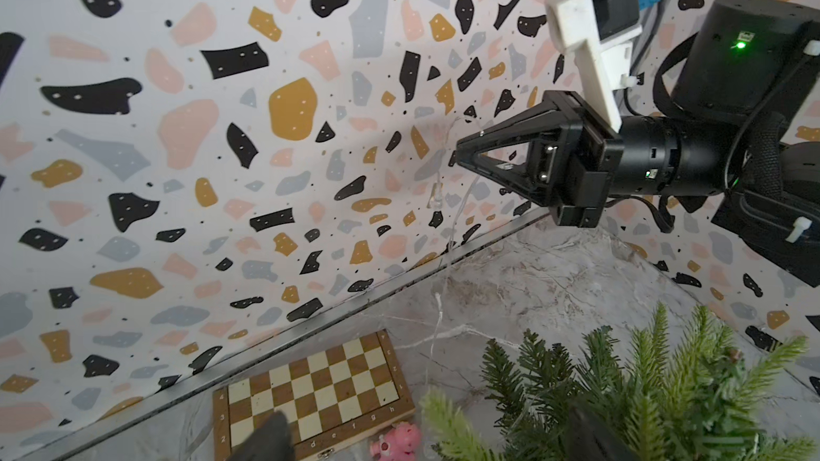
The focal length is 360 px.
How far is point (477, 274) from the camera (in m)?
0.67
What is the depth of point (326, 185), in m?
0.46
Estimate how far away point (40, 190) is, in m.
0.29
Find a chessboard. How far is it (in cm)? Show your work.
Location: (341, 394)
Endpoints: (289, 363), (323, 458)
Size in the image = √((323 − 289)² + (458 − 363)²) = 101 px
Real size ≈ 12.3 cm
Distance from the camera = focal length × real size ÷ size in the image = 360 × 12.3 ÷ 101 = 43.8 cm
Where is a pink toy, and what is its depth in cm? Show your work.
Location: (393, 449)
Endpoints: (372, 456), (421, 436)
Size in the image = √((421 − 372)² + (456 − 436)²) = 53 px
Real size ≈ 6.4 cm
Distance from the camera = focal length × real size ÷ size in the image = 360 × 6.4 ÷ 53 = 43.5 cm
